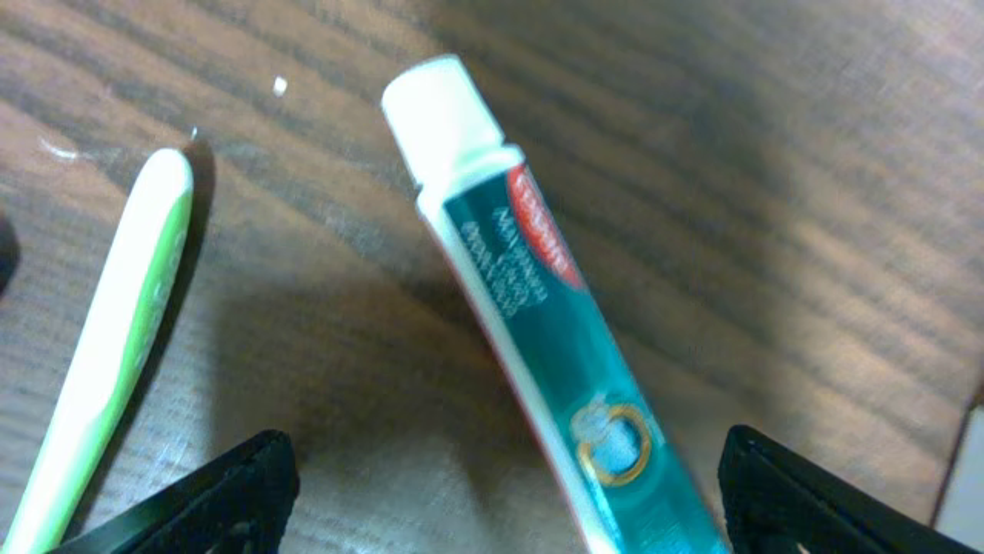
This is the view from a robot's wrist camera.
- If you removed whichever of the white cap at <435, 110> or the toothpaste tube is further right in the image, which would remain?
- The white cap.
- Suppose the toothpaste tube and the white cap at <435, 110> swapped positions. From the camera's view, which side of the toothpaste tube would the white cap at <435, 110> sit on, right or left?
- Right.
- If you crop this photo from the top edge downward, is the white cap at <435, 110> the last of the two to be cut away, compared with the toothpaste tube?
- No.
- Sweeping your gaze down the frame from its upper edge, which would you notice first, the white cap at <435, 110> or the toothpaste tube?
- The white cap.
